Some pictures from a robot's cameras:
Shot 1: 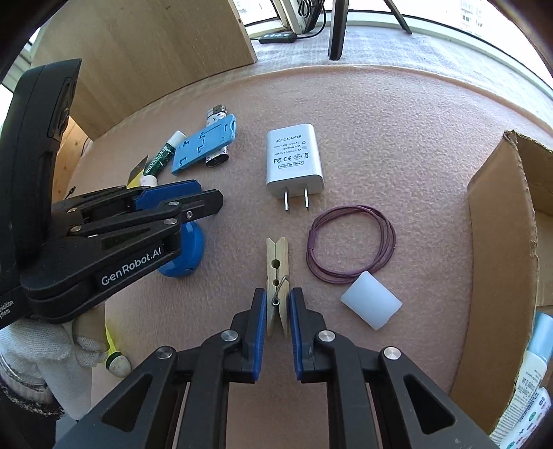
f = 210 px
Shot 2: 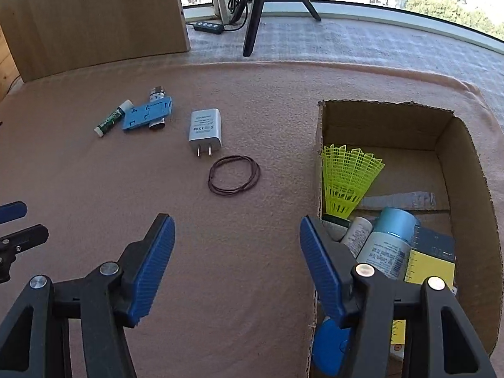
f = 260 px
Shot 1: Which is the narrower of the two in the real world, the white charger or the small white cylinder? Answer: the small white cylinder
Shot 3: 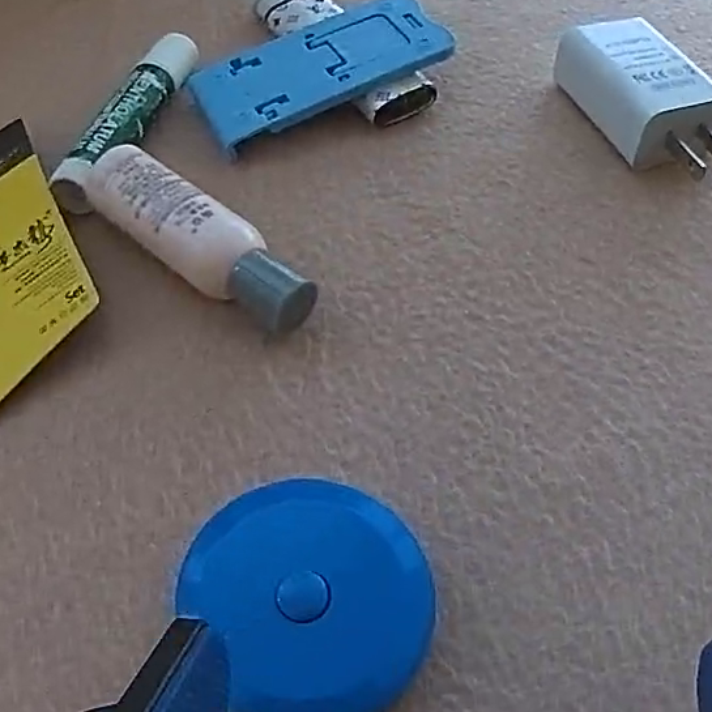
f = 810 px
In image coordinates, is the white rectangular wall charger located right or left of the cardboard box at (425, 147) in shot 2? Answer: left
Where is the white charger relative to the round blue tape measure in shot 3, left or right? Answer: right
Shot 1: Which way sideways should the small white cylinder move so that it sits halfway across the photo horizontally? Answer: left
